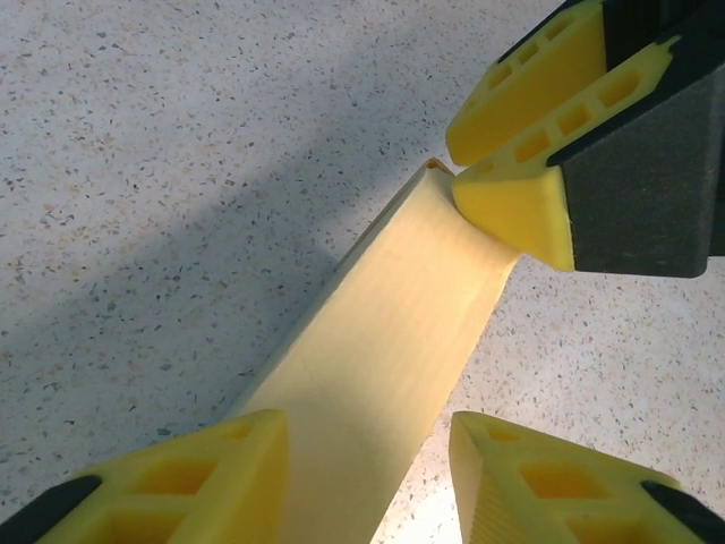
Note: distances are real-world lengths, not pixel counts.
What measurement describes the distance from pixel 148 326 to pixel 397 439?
13.3 cm

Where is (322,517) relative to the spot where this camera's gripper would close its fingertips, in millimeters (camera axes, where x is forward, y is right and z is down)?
(3, -10, 20)

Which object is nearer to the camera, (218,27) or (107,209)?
(107,209)

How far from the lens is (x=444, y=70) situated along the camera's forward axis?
1.083 ft

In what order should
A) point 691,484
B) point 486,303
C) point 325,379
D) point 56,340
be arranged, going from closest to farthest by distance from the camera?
point 325,379 < point 486,303 < point 56,340 < point 691,484

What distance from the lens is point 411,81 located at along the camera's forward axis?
12.27 inches

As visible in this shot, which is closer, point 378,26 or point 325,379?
point 325,379

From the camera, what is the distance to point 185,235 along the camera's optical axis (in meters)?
0.212

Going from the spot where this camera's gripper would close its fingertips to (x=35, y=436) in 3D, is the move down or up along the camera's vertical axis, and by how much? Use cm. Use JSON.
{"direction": "down", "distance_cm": 2.8}

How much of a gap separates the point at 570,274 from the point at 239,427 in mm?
278

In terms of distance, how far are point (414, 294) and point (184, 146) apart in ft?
0.543

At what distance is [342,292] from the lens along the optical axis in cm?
11.7

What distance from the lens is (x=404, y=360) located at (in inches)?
4.56

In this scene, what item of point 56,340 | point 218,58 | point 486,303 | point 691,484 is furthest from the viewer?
point 691,484

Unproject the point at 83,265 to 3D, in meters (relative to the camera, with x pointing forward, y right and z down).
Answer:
(0.191, -0.122, -0.002)

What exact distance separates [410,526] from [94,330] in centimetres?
16.6

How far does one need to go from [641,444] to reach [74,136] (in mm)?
363

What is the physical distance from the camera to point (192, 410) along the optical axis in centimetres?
18.7

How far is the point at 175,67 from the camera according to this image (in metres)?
0.243

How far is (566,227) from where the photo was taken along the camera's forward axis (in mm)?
114

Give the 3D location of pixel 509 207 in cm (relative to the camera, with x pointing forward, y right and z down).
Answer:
(12.2, 4.1, -1.8)

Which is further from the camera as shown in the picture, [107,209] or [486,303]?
[107,209]

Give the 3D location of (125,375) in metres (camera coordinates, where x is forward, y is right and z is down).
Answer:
(0.182, -0.099, 0.043)

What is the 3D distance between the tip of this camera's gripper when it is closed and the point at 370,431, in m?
0.014

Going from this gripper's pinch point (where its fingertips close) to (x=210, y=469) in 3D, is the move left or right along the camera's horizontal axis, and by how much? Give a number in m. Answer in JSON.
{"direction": "left", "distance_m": 0.025}

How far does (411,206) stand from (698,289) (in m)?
0.336

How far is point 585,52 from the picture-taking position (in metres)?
0.141
